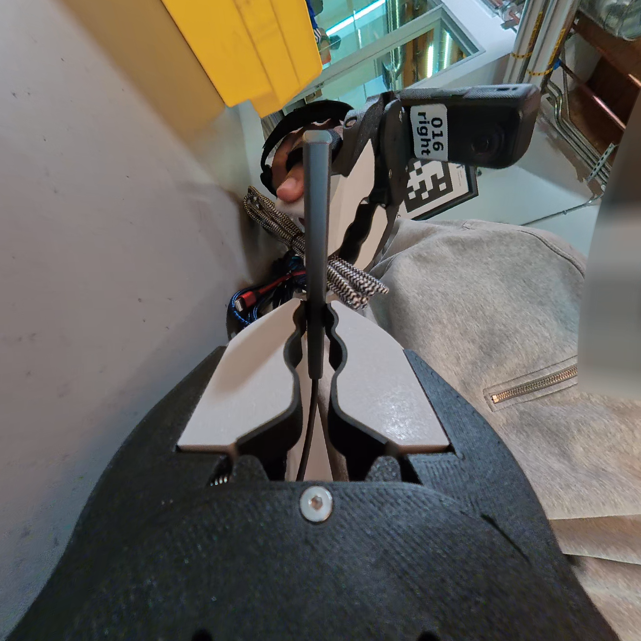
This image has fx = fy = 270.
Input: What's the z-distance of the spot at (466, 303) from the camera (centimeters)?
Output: Close to 30.8 cm.
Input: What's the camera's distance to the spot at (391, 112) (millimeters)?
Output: 182 mm or so.
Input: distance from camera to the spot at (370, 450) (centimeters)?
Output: Estimated at 6.7 cm.
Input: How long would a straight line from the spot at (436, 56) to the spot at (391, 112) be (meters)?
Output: Roughly 4.584 m in a straight line.
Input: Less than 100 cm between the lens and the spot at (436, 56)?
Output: No.
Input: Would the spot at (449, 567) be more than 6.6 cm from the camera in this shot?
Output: No.
